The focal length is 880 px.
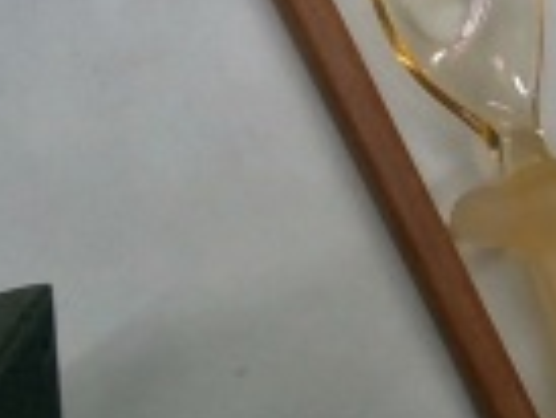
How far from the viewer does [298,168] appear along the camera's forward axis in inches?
5.23

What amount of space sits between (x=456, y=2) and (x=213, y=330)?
66mm

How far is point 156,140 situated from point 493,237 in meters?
0.05

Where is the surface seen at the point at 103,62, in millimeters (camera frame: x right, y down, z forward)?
(-26, -21, 132)

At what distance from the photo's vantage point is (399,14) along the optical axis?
0.14 metres

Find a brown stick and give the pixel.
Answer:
[415,237]

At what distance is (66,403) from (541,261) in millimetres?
70

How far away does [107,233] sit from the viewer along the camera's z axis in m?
0.13

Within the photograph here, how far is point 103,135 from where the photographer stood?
5.08 inches

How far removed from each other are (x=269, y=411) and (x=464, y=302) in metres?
0.03

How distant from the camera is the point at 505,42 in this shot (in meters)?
0.14

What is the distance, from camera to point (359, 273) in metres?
0.13

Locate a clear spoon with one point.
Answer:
(476,18)

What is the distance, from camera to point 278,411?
12.3cm

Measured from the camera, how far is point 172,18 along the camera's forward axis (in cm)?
13.5

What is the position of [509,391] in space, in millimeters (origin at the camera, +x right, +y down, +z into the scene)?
(34, 27, 128)
